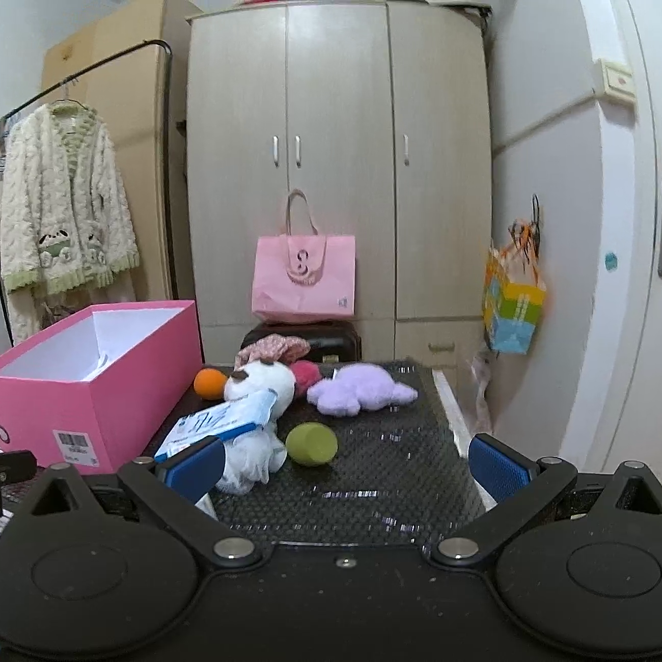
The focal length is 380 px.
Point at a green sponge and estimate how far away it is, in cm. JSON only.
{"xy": [311, 443], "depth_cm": 33.6}
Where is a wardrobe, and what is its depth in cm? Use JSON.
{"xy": [341, 153], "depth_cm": 111.4}
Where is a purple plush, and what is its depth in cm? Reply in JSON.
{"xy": [361, 390], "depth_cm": 43.3}
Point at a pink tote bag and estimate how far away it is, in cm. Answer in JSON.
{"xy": [303, 275], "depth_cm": 113.7}
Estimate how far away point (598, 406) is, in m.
0.72
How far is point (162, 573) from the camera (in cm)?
4.4
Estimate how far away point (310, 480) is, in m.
0.33
